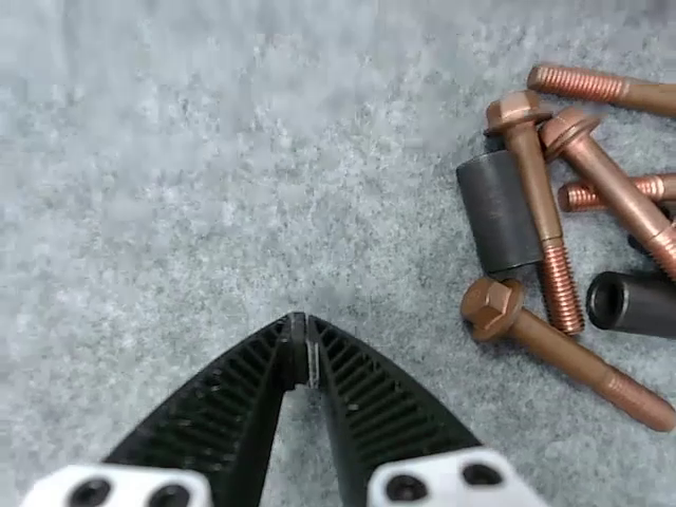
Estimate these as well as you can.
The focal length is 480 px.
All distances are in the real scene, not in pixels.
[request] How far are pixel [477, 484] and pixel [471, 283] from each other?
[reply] roughly 0.080 m
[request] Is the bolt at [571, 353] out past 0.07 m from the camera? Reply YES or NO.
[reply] YES
